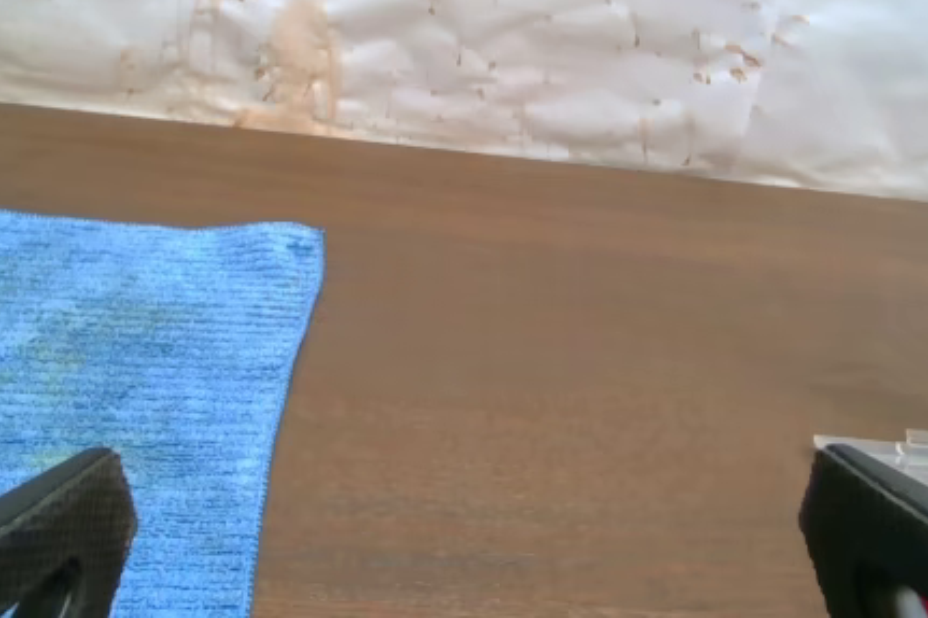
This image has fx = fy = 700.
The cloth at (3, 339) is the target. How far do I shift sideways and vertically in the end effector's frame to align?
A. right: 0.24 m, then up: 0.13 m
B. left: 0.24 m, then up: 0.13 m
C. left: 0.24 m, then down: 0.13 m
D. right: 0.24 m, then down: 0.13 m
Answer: C.
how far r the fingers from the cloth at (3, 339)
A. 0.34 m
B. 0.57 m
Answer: A.
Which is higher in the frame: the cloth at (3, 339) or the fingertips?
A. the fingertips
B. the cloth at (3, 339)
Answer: B.
